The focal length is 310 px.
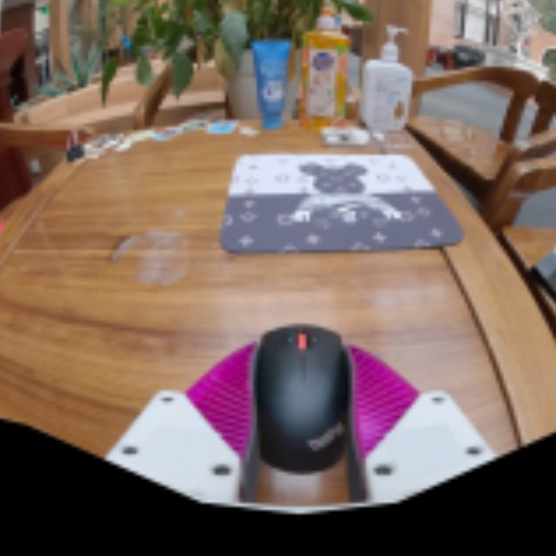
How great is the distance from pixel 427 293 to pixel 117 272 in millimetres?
281

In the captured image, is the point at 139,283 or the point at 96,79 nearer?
the point at 139,283

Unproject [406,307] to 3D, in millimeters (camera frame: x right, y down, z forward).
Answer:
(103, 26, 234)

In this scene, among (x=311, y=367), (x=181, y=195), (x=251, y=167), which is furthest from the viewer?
(x=251, y=167)

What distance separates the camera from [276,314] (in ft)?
0.773

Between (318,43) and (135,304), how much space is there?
45.4 centimetres

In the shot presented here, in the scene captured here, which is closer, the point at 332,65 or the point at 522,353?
the point at 522,353

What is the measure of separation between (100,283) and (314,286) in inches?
7.82

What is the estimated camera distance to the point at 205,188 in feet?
1.190

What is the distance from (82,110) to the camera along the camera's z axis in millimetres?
1730

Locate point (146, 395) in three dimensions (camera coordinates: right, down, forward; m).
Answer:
(-0.091, 0.084, 0.187)

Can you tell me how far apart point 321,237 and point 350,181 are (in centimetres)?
11.8

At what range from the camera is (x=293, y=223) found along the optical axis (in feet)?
1.006

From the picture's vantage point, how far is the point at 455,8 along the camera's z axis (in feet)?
11.988

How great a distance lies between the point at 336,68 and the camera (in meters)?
0.409

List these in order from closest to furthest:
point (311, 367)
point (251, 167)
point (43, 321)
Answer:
point (311, 367)
point (43, 321)
point (251, 167)

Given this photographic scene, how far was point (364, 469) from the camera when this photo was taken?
0.230 ft

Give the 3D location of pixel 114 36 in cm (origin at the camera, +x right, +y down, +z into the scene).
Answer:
(-341.2, -452.3, 393.9)

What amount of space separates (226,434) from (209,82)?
1.919 m

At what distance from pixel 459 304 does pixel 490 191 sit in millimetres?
676

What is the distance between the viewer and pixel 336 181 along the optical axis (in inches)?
14.29

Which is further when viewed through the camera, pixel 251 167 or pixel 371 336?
pixel 251 167

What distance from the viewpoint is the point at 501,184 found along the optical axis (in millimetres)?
516
